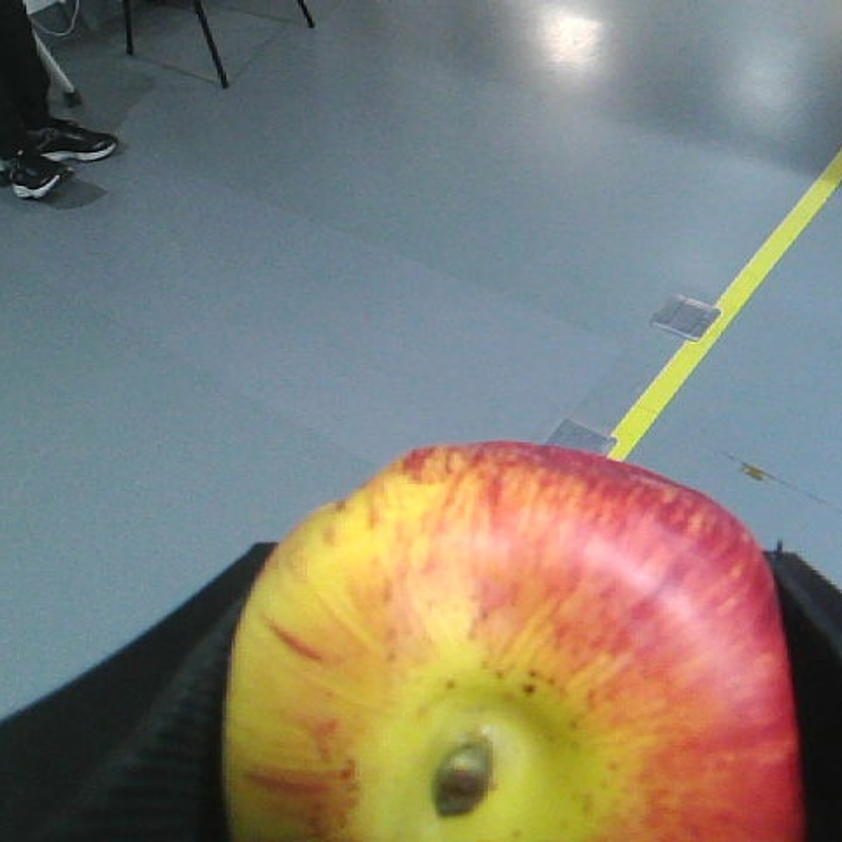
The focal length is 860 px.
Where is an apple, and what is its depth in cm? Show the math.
Position in the image: (521, 641)
Edges: (234, 642), (784, 642)
Span in the image = 784 − 234 = 550 px
Physical span ≈ 6.0 cm
Depth = focal length × physical span ÷ span in the image = 860 × 6.0 ÷ 550 = 9.4 cm
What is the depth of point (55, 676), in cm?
141.6
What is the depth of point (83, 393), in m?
1.876
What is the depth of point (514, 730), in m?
0.090
